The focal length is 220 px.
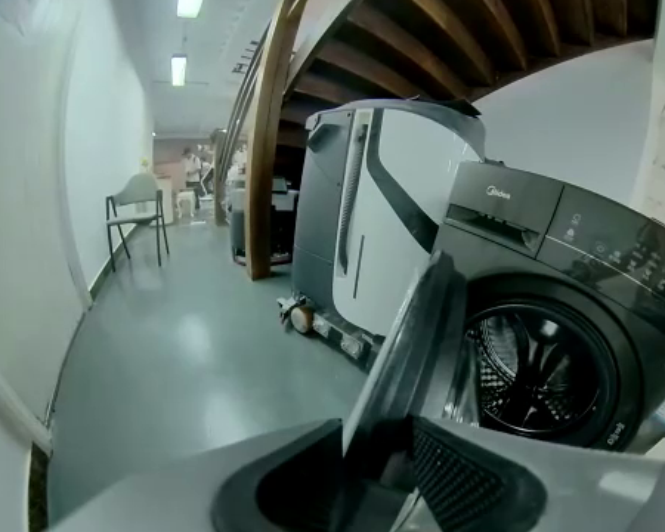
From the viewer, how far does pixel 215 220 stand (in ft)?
10.25

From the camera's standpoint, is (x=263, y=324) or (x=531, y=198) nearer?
(x=531, y=198)

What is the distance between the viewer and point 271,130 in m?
1.32

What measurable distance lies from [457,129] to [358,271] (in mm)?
549

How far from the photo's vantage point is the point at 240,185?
170.1 cm

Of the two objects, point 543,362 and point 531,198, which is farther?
point 543,362

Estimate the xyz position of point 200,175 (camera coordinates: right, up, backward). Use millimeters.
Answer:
(-2031, 1429, -3269)

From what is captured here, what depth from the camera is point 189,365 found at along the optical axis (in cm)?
86.0

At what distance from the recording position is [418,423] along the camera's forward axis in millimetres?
73

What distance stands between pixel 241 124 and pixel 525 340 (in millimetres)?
2792

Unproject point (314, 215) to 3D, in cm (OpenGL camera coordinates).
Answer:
(-7.4, 20.0, -89.2)

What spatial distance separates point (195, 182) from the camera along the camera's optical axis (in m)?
3.28

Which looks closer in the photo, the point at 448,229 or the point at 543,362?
the point at 448,229

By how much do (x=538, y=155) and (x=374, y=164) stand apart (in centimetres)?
124.4

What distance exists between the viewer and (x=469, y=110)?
62.7cm

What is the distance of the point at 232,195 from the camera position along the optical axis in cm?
172.2

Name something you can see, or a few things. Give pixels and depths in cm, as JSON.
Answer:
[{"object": "drum", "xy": [540, 374], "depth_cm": 50.4}]

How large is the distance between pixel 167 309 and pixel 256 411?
941 millimetres
